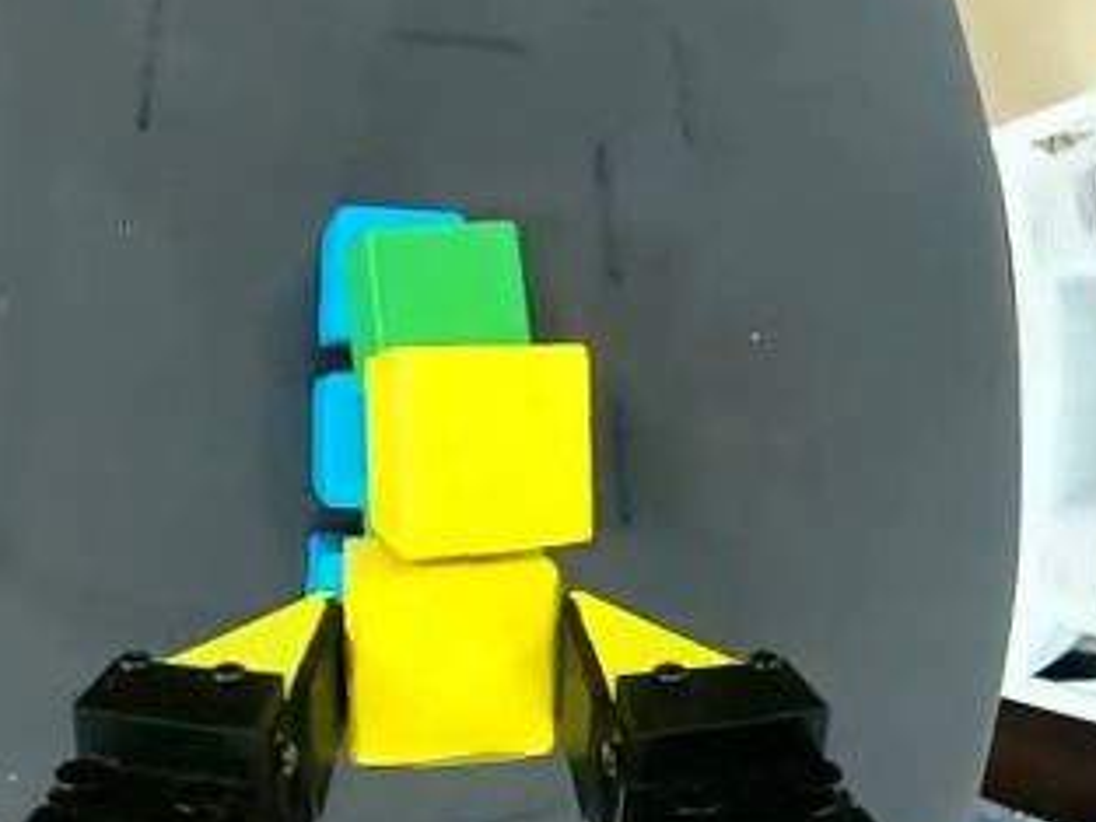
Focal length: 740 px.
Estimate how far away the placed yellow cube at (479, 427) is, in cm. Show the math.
Actual size ≈ 3.1 cm
Opposite edges: (479, 344), (479, 557)
Apparent size = 557 - 344 = 213 px
Depth = focal length · actual size / apparent size = 740 · 3.1 / 213 = 10.8 cm
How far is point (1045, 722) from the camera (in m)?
1.08
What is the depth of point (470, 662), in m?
0.10
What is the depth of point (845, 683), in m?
0.23
